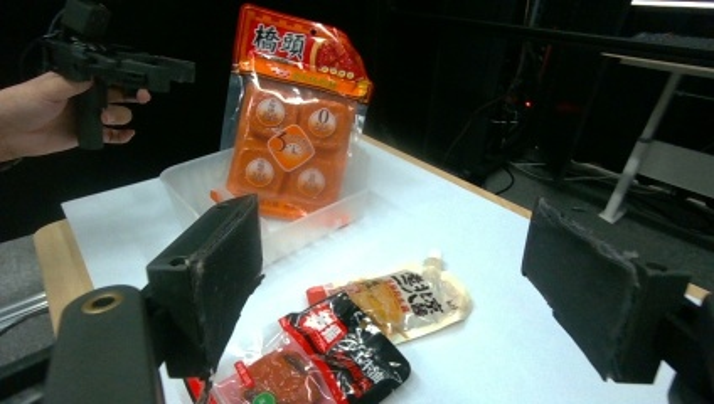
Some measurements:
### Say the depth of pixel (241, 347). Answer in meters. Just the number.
0.34

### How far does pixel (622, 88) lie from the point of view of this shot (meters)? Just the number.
1.67

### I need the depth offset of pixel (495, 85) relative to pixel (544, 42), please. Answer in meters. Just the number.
0.47

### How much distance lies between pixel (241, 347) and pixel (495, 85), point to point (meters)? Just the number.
1.48

